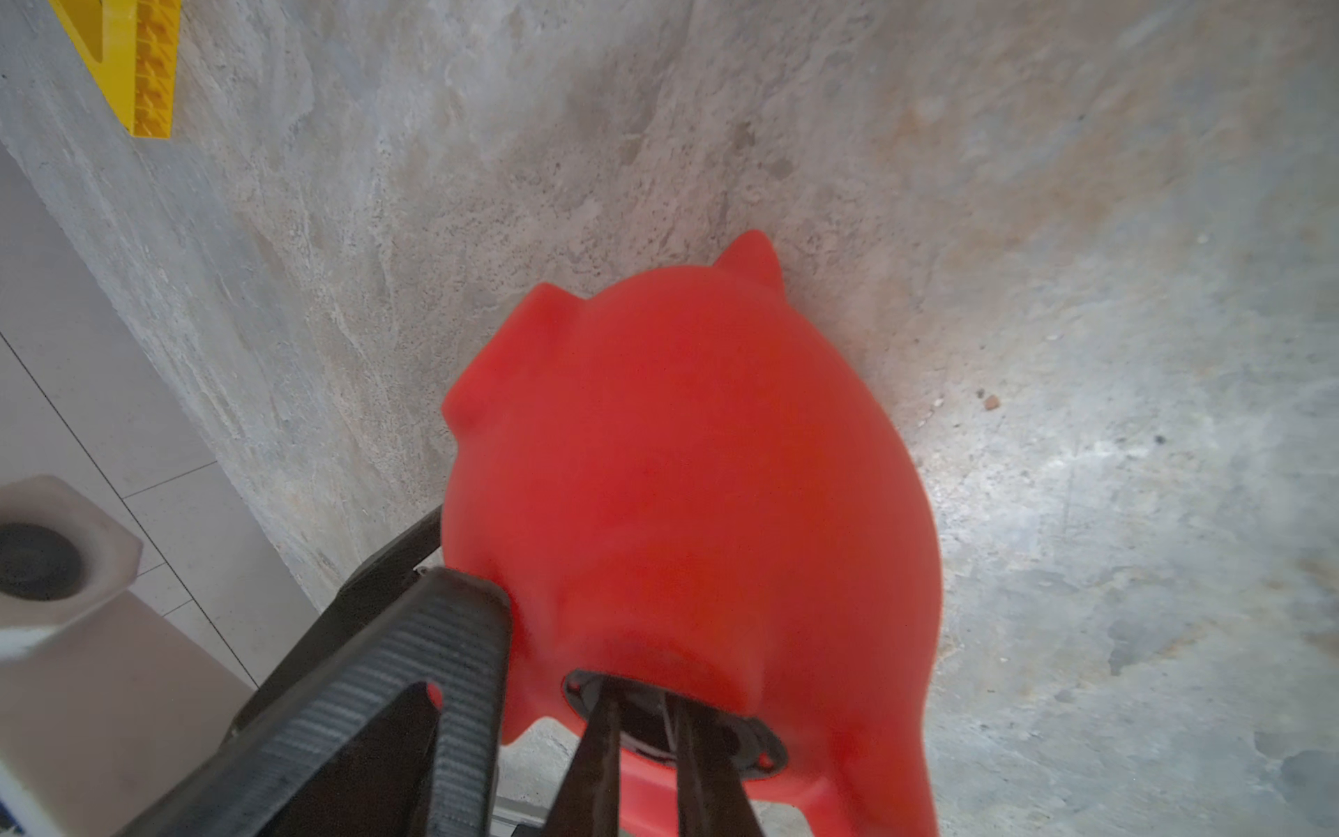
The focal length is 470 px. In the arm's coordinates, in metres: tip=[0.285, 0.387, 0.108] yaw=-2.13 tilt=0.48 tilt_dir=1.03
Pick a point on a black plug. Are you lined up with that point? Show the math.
Black plug: at (731, 736)
Spot straight below the gripper: (772, 483)
Error right in the picture ~ 0.018 m (as if seen from straight overhead; perspective puts the point's pixel left of the landing spot)
Error up in the picture ~ 0.013 m (as if seen from straight overhead; perspective puts the point's pixel below the landing spot)
Picture right, in the arm's axes = (cos(yaw), sin(yaw)) = (cos(-2.13), sin(-2.13)) = (-0.531, -0.848)
Picture up, in the arm's axes = (-sin(yaw), cos(yaw)) = (0.848, -0.531)
Move = error right * picture right + error up * picture up = 0.018 * (-0.531, -0.848) + 0.013 * (0.848, -0.531) = (0.001, -0.022) m
New position = tip + move = (0.285, 0.387) + (0.001, -0.022) = (0.286, 0.365) m
Distance to move = sqrt(0.001**2 + (-0.022)**2) = 0.022 m
Lined up (within 0.02 m)? 0.022 >= 0.02, so no
